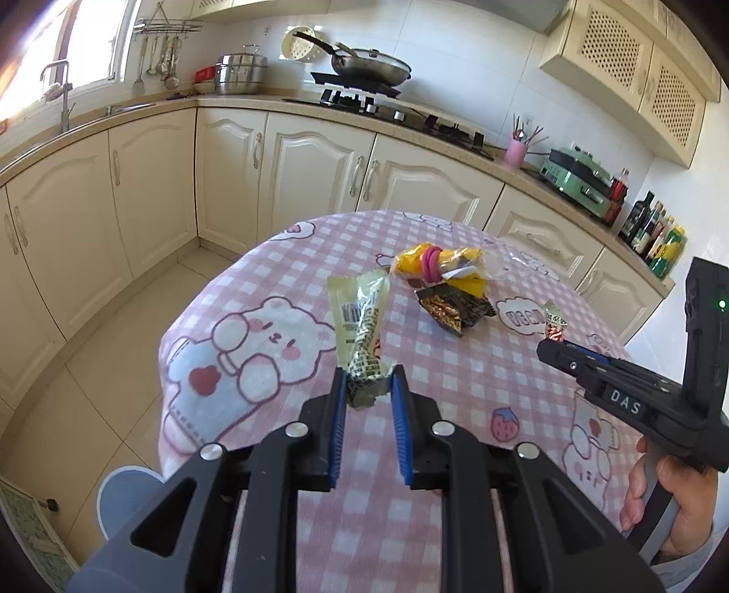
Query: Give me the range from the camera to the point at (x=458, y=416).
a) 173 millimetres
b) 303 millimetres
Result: a
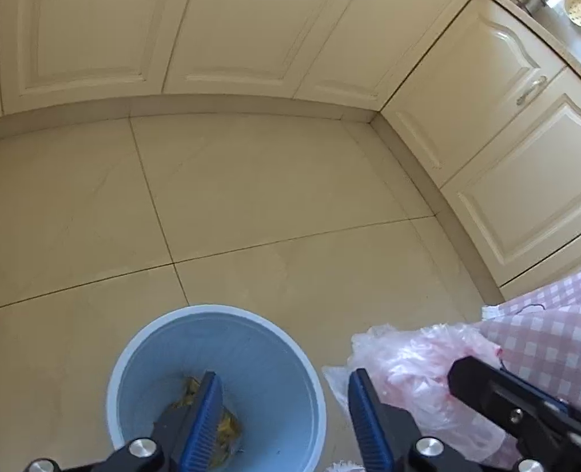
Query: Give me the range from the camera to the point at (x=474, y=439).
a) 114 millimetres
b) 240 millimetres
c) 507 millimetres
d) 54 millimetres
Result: a
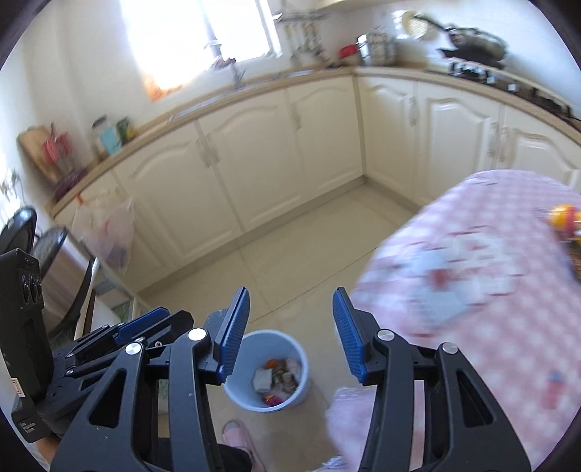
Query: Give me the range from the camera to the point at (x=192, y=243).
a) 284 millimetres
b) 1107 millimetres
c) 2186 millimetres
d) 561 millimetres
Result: b
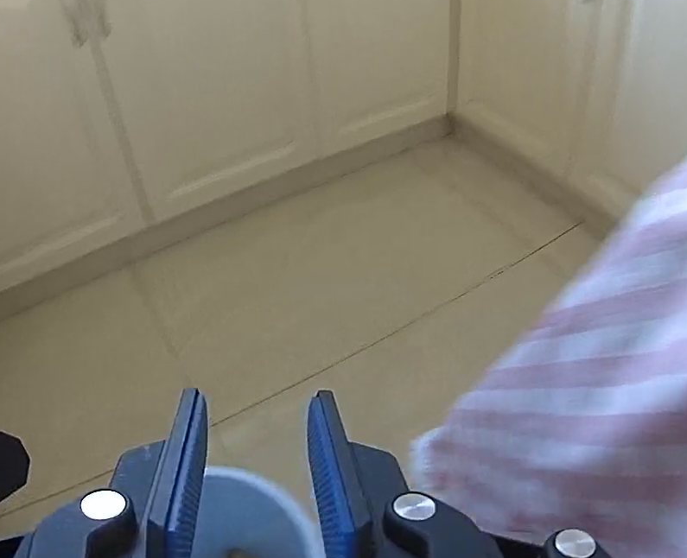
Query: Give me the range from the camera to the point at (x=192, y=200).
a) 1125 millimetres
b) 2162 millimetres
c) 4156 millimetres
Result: a
